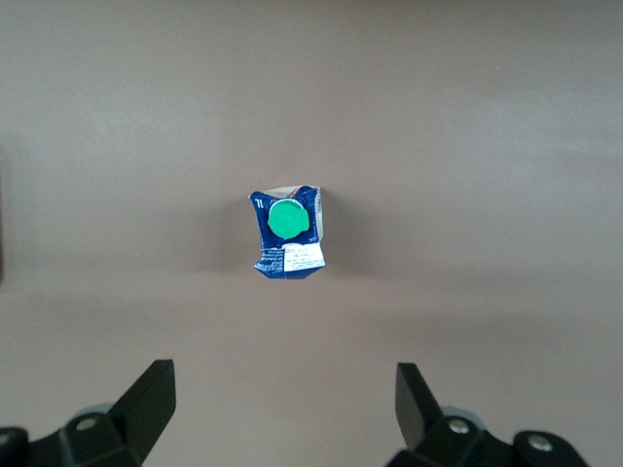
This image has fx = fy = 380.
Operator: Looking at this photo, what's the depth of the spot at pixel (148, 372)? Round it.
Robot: Somewhere near 14 centimeters.
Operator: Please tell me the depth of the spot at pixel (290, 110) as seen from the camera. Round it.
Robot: Estimated at 50 centimeters.
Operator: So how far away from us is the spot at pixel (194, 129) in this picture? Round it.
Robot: 50 centimeters or so.
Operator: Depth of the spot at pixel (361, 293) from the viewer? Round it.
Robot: I'd say 53 centimeters.
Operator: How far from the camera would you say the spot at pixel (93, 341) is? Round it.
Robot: The depth is 54 centimeters.
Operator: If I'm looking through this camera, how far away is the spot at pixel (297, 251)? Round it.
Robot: Approximately 32 centimeters.
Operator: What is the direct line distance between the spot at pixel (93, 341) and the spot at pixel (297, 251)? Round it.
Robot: They're about 40 centimeters apart.
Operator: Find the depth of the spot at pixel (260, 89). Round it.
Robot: It's roughly 49 centimeters from the lens.
